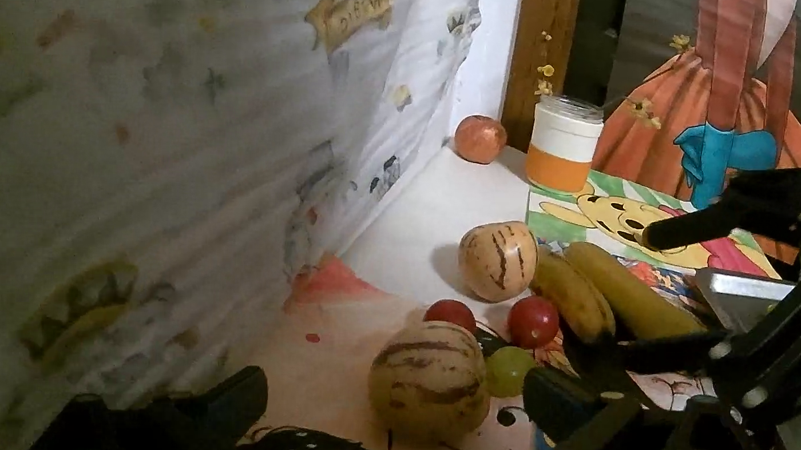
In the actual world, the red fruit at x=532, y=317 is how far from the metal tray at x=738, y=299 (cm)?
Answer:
26 centimetres.
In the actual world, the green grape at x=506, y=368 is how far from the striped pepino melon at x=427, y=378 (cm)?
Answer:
6 centimetres.
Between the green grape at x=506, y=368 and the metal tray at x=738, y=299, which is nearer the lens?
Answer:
The green grape.
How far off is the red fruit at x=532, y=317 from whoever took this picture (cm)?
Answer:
22 centimetres.
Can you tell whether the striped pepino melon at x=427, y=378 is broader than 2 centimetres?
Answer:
Yes.
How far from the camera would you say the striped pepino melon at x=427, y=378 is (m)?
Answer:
0.15 metres.
